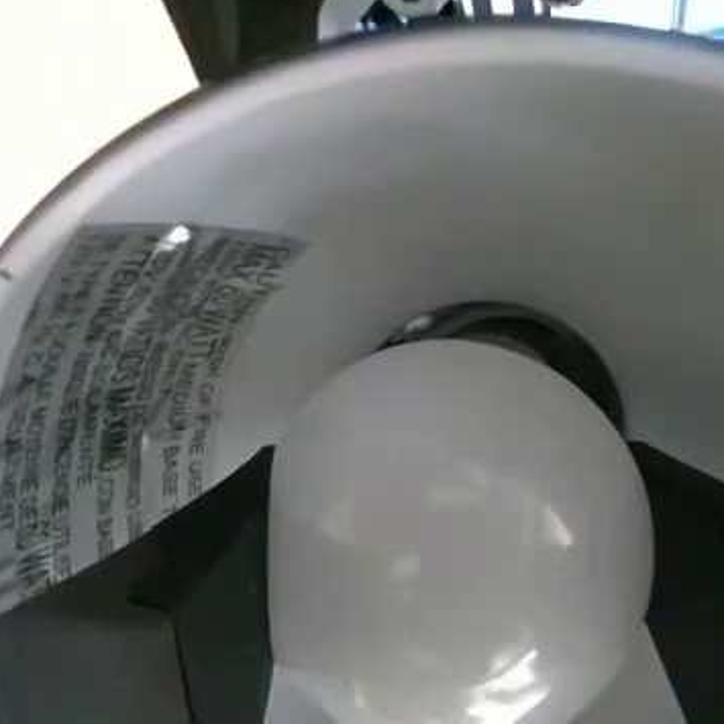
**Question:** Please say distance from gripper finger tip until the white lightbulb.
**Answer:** approx. 0.032 meters

